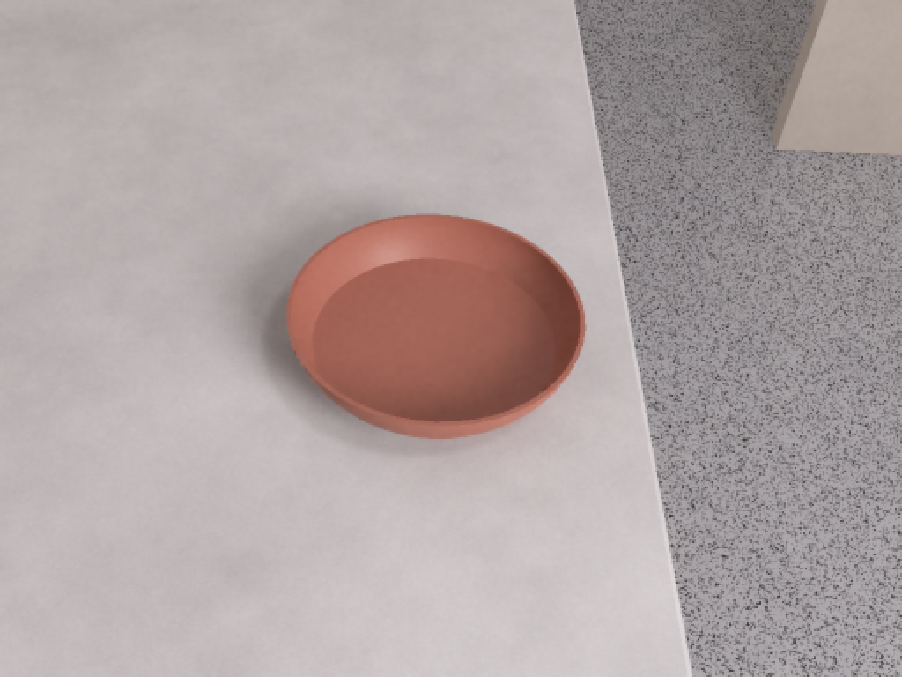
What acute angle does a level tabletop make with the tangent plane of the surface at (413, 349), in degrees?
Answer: 0
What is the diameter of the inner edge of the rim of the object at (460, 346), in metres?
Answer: 0.105
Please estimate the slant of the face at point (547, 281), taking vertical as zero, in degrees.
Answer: 24
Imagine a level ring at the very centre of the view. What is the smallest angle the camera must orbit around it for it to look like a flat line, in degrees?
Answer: 46
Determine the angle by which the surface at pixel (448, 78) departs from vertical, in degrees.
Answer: 90
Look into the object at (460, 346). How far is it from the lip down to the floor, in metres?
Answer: 0.016
